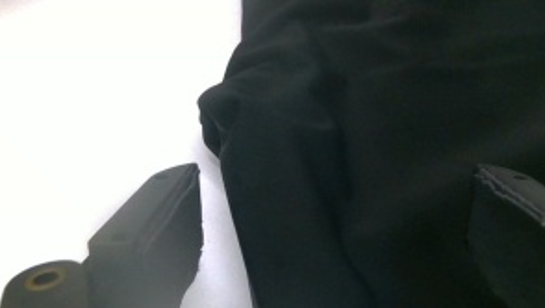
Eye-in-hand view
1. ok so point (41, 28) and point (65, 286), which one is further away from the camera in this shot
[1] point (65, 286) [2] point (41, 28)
[2] point (41, 28)
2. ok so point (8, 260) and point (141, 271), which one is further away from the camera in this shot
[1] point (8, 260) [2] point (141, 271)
[1] point (8, 260)
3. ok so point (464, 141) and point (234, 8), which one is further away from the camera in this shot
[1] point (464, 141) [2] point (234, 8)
[2] point (234, 8)
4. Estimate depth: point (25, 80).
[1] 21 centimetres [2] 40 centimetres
[1] 21 centimetres
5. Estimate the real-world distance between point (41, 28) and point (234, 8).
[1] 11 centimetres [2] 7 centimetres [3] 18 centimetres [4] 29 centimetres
[1] 11 centimetres
